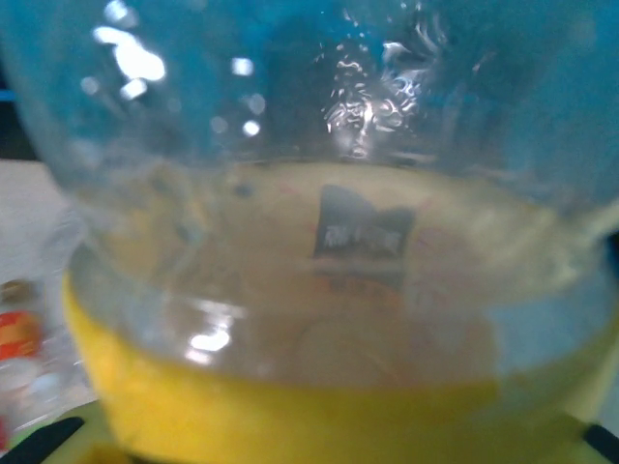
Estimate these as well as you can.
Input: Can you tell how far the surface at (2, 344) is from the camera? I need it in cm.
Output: approximately 44.5 centimetres
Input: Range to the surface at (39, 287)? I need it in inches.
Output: approximately 22.5 inches
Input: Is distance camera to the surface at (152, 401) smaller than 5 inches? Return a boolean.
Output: true
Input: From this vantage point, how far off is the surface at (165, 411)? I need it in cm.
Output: approximately 7.1 centimetres
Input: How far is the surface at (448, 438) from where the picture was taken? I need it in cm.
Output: approximately 6.0 centimetres
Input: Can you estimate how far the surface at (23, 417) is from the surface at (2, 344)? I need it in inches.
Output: approximately 3.6 inches
